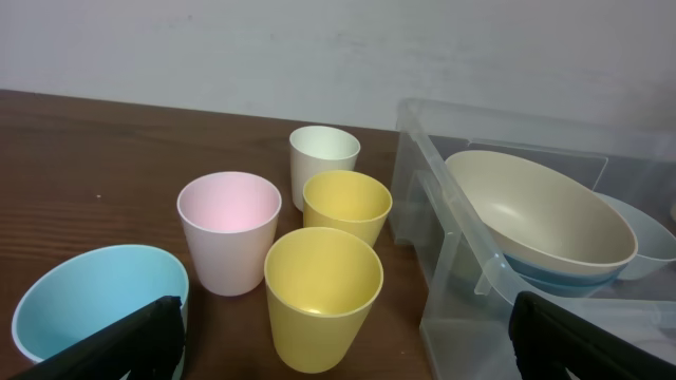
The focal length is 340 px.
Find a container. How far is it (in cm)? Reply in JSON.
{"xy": [618, 159], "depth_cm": 42.3}
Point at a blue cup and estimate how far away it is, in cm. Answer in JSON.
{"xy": [113, 279], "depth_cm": 20.8}
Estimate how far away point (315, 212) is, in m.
0.267
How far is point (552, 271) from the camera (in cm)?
24.3
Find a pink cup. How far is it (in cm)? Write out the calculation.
Location: (228, 202)
Edge pixels: (221, 172), (253, 288)
Span in the image = sqrt((253 - 221)^2 + (288 - 172)^2) = 120 px
Actual span ≈ 9.9 cm
Distance from the camera = focal length * actual span / span in the image = 340 * 9.9 / 120 = 28.1 cm
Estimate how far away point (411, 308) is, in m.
0.304
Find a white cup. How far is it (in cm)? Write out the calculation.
Location: (324, 147)
Edge pixels: (292, 168), (353, 166)
Span in the image = sqrt((353 - 292)^2 + (168 - 166)^2) = 61 px
Actual span ≈ 6.4 cm
Distance from the camera = focal length * actual span / span in the image = 340 * 6.4 / 61 = 35.7 cm
